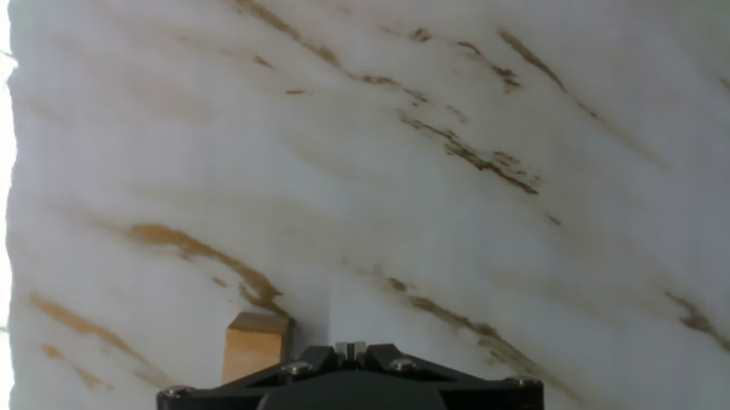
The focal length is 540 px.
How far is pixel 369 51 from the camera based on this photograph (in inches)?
11.98

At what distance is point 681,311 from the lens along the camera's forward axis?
31.3 cm

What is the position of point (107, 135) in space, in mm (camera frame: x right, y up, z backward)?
(-146, 40, -311)

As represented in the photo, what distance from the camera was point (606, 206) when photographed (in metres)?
0.309

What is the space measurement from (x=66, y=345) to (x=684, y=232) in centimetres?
36.2

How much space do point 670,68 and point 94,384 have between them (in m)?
0.375

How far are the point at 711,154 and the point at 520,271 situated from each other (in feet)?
0.404

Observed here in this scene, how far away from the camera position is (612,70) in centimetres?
30.3

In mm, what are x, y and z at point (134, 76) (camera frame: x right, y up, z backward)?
(-130, 73, -307)

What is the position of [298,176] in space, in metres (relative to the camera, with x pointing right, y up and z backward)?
(-0.038, 0.016, -0.311)

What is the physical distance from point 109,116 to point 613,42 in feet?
0.934

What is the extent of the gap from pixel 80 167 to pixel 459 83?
22.1cm

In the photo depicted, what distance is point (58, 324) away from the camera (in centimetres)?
32.0

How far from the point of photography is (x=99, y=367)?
1.057 ft

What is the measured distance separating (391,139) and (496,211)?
0.238ft

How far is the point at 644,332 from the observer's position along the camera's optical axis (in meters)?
0.315

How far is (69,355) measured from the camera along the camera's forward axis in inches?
12.67

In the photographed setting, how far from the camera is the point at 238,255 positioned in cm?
31.5
